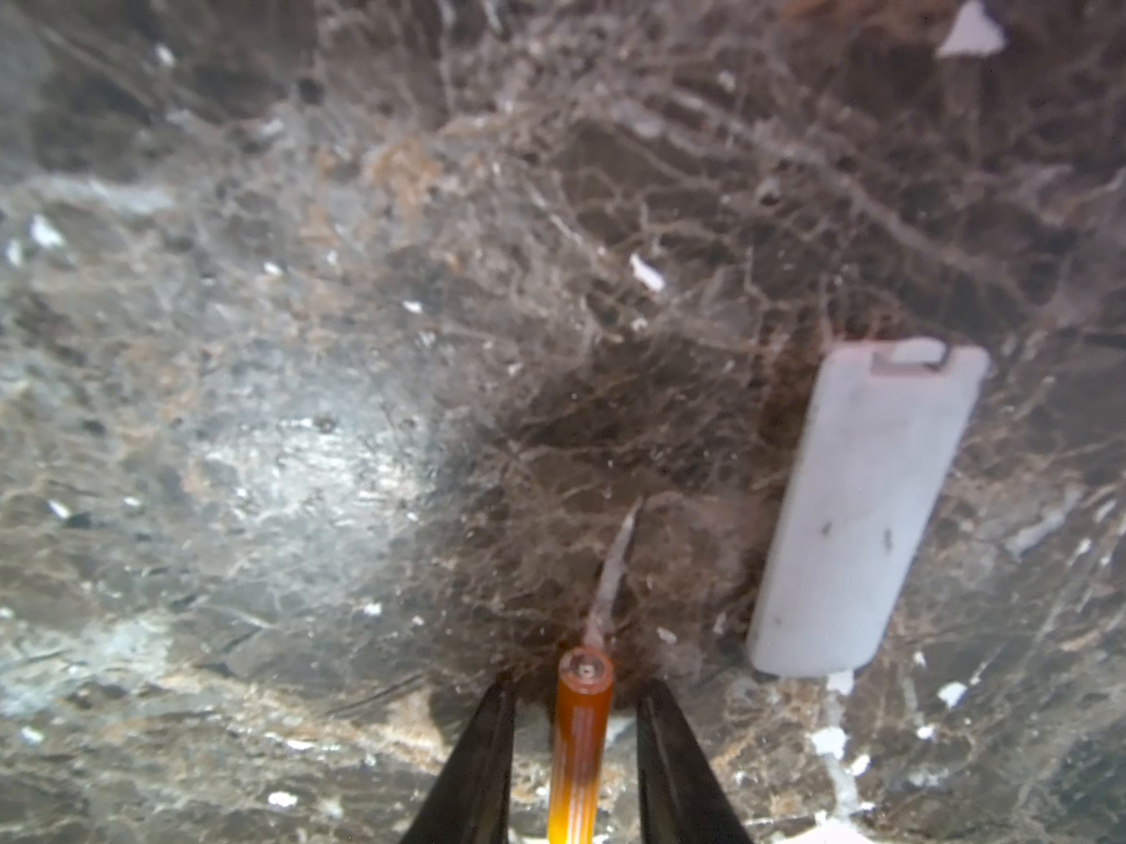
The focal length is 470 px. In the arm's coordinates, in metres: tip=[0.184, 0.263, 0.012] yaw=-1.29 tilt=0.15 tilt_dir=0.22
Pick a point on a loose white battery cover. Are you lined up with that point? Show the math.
Loose white battery cover: at (861, 512)
Where the gripper would land: (567, 706)
Error right in the image: about 0.048 m
Error up in the image: about 0.042 m
Image right, in the arm's axes = (cos(yaw), sin(yaw)) = (cos(-1.29), sin(-1.29)) = (0.277, -0.961)
Image up, in the arm's axes = (-sin(yaw), cos(yaw)) = (0.961, 0.277)
Move = error right * image right + error up * image up = 0.048 * (0.277, -0.961) + 0.042 * (0.961, 0.277) = (0.054, -0.034) m
Goal = tip + move = (0.184, 0.263) + (0.054, -0.034) = (0.238, 0.229) m
Distance to move = sqrt(0.054^2 + (-0.034)^2) = 0.064 m
Lined up (within 0.02 m)? 0.064 >= 0.02, so no
